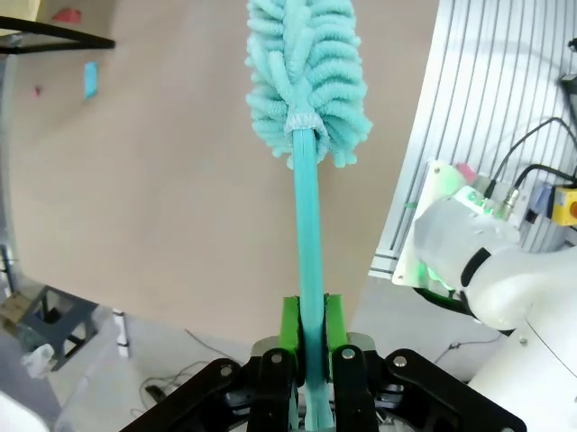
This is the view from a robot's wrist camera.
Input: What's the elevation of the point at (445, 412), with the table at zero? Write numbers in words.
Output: thirty-four centimetres
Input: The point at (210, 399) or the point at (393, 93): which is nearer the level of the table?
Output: the point at (393, 93)
